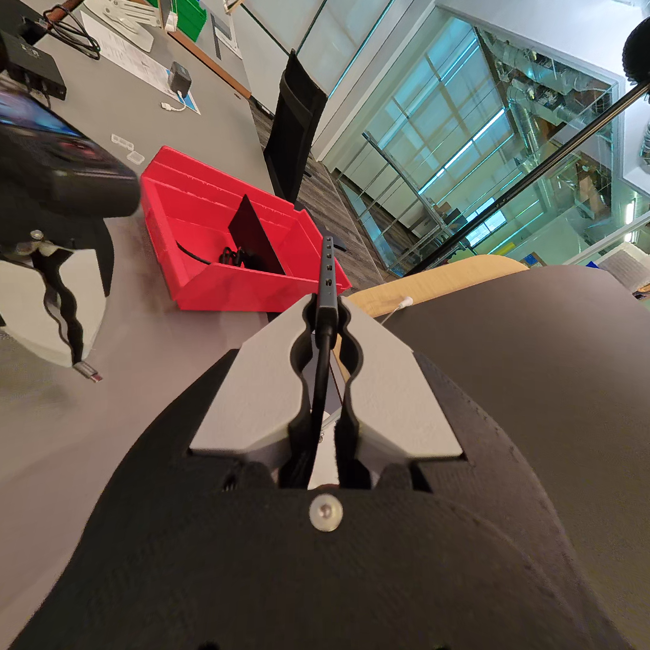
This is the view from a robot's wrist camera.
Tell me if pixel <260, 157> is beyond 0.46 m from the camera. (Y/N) Y
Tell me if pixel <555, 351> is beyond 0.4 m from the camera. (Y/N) N
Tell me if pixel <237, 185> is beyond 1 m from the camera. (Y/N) N
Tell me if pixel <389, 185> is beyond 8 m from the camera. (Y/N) N
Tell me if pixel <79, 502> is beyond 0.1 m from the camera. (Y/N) Y
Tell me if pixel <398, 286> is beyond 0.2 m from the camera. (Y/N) Y
